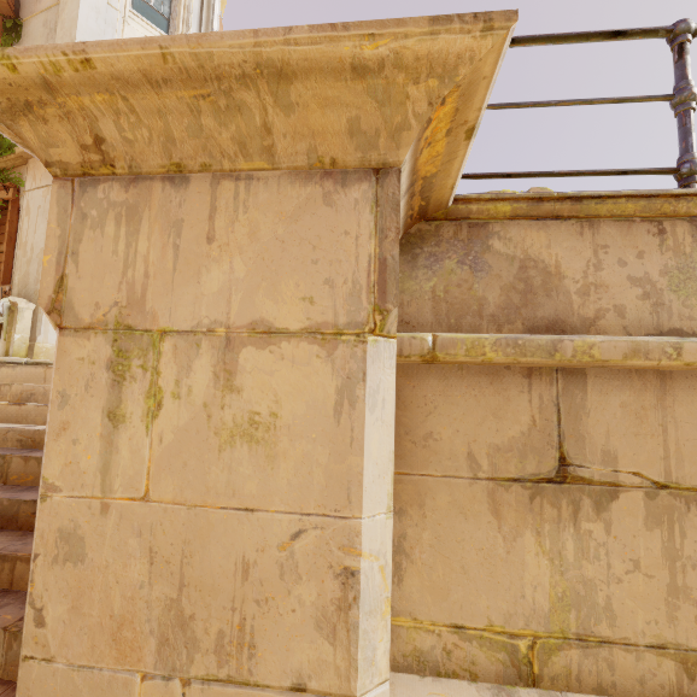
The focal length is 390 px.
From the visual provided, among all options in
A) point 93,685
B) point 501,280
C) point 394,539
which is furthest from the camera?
point 501,280

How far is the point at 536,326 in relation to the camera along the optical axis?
1747 mm

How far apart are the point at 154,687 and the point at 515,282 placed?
1951mm

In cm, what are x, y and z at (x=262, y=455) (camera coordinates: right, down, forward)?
(-25, 31, 111)

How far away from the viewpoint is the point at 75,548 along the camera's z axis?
3.66 feet

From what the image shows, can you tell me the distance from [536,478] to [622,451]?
0.37 metres

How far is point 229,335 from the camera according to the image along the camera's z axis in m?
1.17

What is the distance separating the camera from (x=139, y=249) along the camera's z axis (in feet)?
4.05

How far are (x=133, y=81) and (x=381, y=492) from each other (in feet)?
4.53

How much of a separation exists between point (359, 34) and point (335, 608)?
1.50 meters

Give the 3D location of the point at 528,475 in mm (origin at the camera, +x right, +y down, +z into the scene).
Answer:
(769, 547, 1661)

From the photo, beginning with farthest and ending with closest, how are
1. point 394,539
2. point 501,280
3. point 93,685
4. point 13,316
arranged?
point 13,316, point 501,280, point 394,539, point 93,685

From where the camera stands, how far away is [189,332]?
1181 mm

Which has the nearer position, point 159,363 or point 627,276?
point 159,363

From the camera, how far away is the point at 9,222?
8.22 meters

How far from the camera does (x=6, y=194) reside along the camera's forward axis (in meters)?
8.23

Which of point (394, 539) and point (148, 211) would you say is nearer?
point (148, 211)

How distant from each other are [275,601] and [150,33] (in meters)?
13.4

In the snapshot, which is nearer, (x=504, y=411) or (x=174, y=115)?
(x=174, y=115)

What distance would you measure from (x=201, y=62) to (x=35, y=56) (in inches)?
18.2

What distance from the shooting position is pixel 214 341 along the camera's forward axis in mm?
1171

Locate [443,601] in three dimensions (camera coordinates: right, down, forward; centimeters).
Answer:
(40, 107, 161)

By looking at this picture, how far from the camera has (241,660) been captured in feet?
3.40
